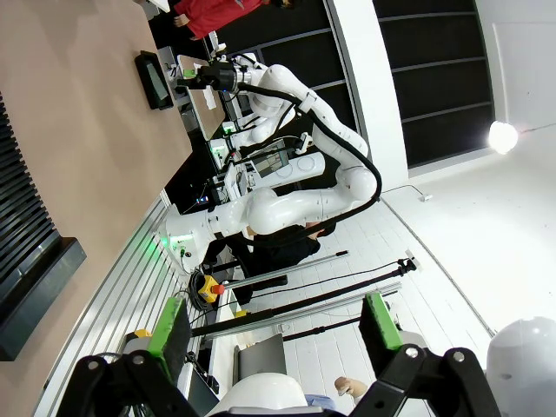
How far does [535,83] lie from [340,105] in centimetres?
340.6

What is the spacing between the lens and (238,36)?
4.208m

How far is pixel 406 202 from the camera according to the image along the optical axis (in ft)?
15.450

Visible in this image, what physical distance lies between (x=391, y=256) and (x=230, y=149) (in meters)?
2.580

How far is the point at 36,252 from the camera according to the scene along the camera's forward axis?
0.268 meters

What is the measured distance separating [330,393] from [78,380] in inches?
115.70

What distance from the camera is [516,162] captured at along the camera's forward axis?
4508mm

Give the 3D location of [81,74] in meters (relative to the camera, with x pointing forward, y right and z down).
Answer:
(0.464, -0.365, -0.259)

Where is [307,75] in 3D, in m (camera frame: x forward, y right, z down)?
(4.536, 0.473, -2.136)

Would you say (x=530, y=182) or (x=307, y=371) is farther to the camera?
(x=530, y=182)

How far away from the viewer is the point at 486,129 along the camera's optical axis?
502.7cm

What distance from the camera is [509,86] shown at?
4.130 meters

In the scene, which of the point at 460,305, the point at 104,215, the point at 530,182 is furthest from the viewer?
the point at 530,182

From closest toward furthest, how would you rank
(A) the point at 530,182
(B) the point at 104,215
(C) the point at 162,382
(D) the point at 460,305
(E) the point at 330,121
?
1. (C) the point at 162,382
2. (B) the point at 104,215
3. (E) the point at 330,121
4. (D) the point at 460,305
5. (A) the point at 530,182

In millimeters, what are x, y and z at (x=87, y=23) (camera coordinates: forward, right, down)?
(494, -405, -403)

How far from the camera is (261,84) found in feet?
3.025

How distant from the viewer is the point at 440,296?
294.1 centimetres

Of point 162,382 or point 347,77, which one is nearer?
point 162,382

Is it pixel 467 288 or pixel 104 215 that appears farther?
pixel 467 288

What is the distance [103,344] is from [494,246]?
4.043m

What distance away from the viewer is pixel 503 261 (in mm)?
2959

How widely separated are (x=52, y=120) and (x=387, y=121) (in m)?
5.027

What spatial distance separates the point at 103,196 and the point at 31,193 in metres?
0.198
